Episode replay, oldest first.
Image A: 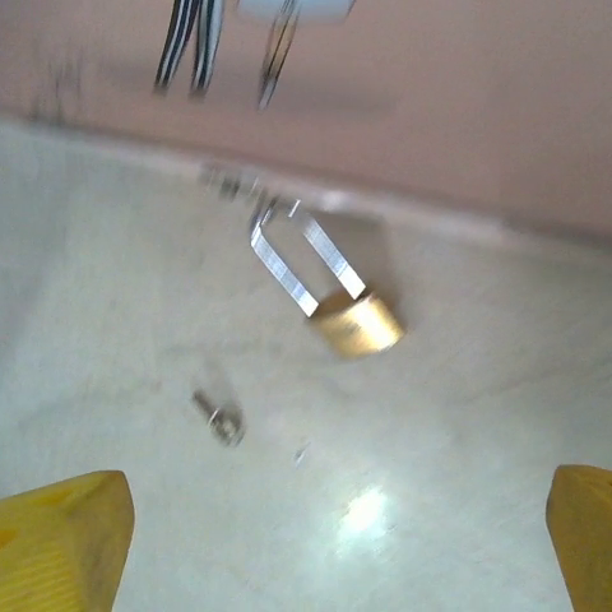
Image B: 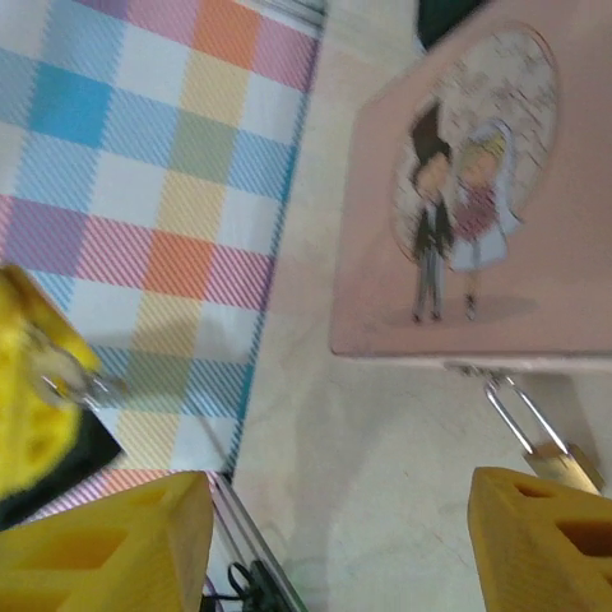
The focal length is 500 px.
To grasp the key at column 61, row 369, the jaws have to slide left.
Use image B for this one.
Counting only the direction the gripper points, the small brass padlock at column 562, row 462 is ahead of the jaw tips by 113 mm.
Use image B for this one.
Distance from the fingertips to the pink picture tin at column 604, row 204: 141 mm.
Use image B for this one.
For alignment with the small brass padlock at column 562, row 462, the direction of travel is right.
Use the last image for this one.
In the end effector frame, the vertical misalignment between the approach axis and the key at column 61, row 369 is 3 mm up.
